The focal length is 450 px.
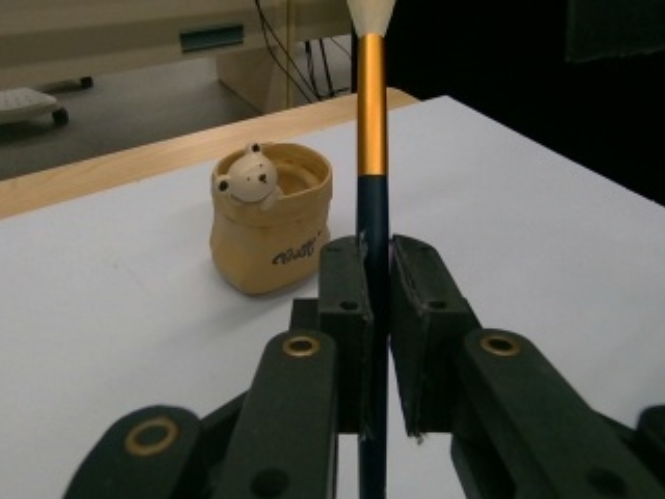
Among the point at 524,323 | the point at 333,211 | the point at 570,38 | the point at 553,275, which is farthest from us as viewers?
the point at 333,211

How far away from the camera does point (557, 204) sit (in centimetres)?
41.7

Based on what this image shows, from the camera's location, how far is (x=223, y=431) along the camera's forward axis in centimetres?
6.6

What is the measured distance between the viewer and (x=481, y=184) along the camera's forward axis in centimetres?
43.5

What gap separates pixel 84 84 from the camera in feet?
6.330

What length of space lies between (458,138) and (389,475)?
382 mm

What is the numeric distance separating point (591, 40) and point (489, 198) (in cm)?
27.0

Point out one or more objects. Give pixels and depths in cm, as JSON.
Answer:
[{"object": "makeup brush", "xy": [370, 115], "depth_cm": 9.4}]

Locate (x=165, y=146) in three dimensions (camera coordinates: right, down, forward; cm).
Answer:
(-18.1, -11.2, 48.7)

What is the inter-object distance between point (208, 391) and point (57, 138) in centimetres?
171.8

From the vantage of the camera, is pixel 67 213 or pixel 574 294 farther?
pixel 67 213

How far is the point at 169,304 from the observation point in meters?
0.299

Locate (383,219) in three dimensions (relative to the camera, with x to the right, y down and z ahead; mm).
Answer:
(10, -6, 93)

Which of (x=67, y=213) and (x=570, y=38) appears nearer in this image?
(x=570, y=38)

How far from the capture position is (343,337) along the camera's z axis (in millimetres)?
73

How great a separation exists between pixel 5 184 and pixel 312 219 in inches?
12.74

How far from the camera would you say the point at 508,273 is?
34.3 centimetres

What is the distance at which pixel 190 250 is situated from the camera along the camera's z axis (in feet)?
1.113
